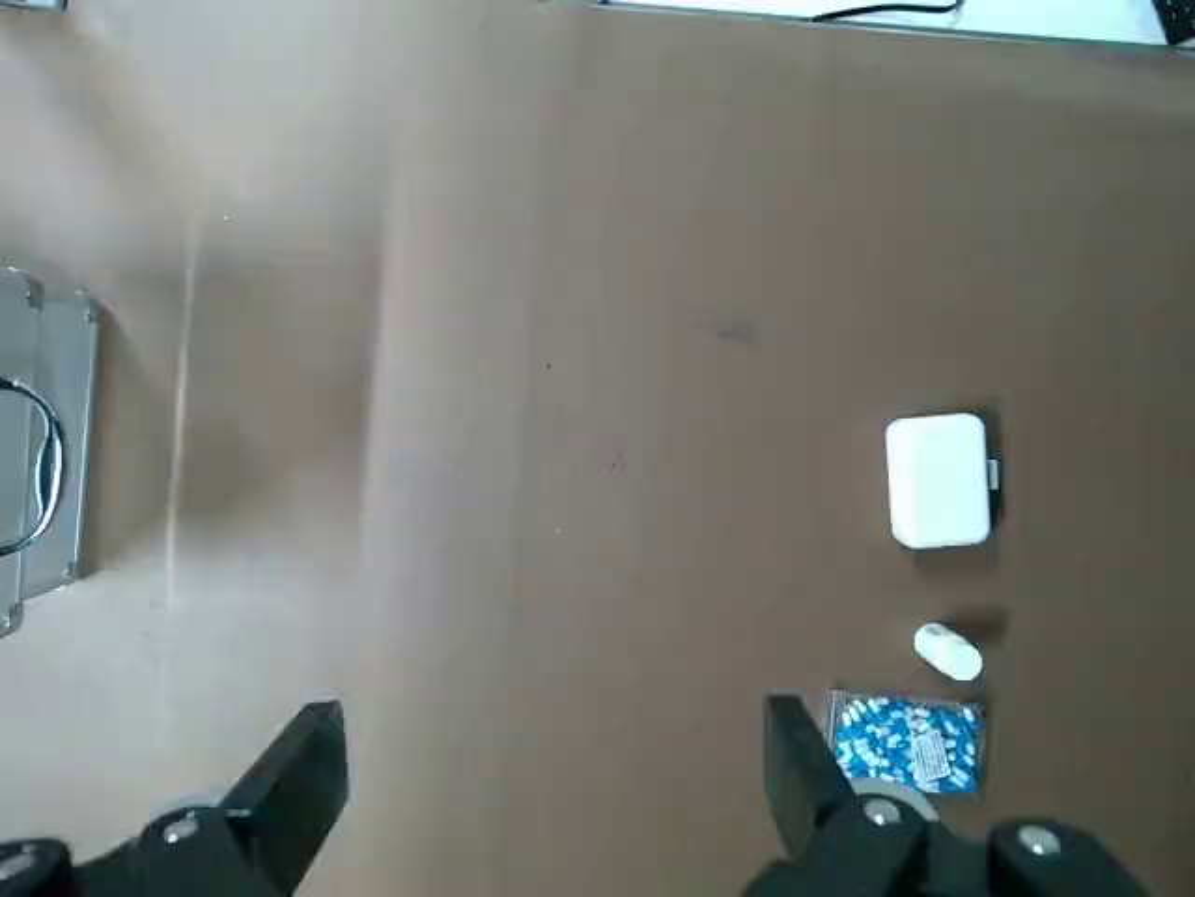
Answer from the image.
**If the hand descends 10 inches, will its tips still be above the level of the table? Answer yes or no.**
yes

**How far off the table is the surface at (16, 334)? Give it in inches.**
about 3.6 inches

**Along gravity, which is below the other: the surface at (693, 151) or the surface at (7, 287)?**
the surface at (693, 151)

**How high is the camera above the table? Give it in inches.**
about 24.3 inches

